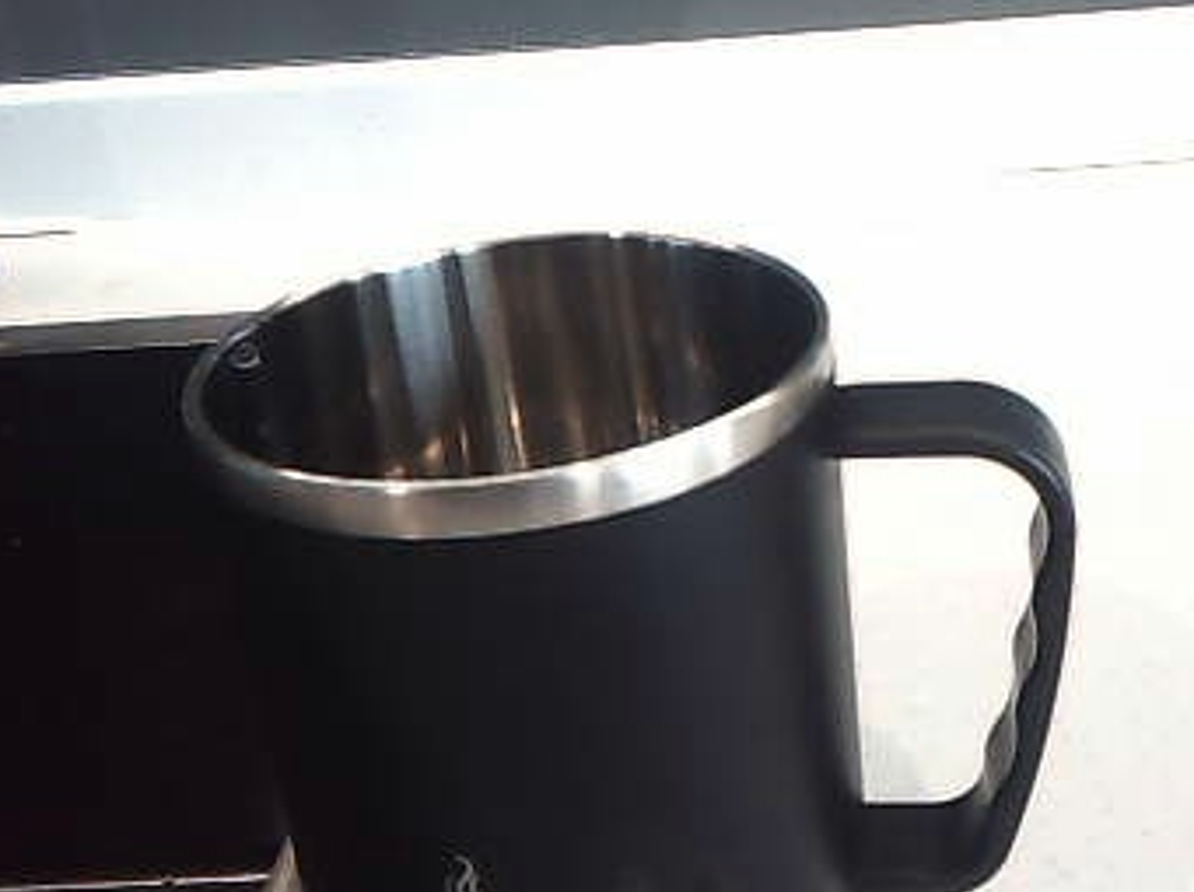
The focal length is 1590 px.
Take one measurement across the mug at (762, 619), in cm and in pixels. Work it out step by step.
Physical size ≈ 10.7 cm
Edges: (274, 744), (1071, 541)
Size in the image = √((1071 - 274)² + (744 - 541)²) = 822 px
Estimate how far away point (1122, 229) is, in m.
0.555
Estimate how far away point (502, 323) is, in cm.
25.0
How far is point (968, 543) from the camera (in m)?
0.371
